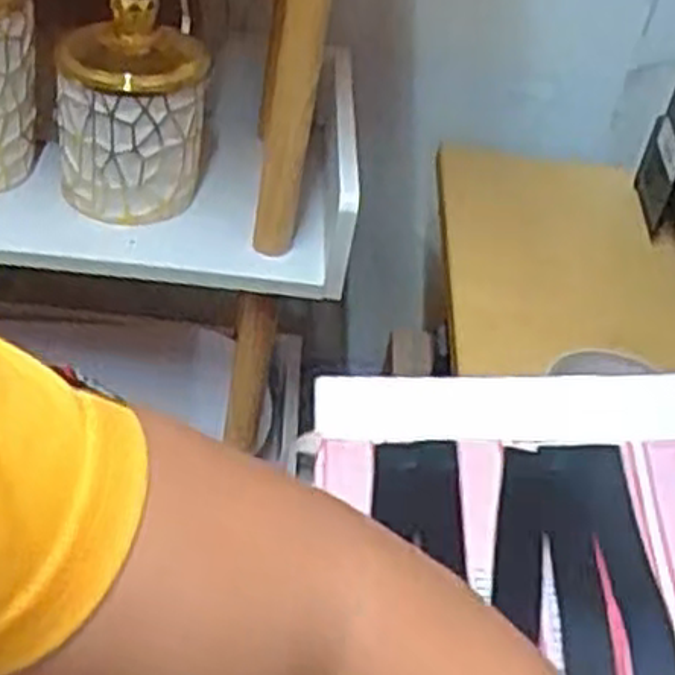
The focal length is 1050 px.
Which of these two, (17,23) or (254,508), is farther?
(17,23)

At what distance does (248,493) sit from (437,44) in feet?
3.01

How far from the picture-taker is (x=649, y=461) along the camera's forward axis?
59.6 centimetres

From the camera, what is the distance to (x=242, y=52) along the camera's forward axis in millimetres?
943

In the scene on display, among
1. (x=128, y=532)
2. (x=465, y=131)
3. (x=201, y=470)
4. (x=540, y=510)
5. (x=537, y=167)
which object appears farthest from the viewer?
(x=465, y=131)

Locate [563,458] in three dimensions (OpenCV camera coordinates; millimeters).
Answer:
(123, 65, 598)

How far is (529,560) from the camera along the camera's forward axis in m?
0.57

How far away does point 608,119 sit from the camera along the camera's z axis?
99.5cm

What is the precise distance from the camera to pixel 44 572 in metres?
0.27

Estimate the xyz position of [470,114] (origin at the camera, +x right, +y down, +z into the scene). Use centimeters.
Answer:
(13.9, -23.3, 109.7)

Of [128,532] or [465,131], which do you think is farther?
[465,131]

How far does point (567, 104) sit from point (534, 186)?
22.5 cm

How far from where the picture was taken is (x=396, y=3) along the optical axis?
109.0 cm

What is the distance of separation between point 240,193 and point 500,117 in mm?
386

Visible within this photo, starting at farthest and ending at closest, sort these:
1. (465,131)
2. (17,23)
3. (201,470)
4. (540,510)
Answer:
(465,131) → (17,23) → (540,510) → (201,470)

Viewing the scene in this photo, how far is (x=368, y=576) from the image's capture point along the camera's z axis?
12.48 inches

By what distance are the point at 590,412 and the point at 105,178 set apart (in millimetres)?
360

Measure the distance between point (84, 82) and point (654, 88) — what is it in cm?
53.9

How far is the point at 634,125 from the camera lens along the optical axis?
39.14 inches

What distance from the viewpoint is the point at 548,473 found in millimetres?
591

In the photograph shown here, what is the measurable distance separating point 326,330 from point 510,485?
0.46m

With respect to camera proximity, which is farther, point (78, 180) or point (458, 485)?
point (78, 180)

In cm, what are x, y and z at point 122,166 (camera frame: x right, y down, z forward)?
(-15.0, -11.9, 71.8)
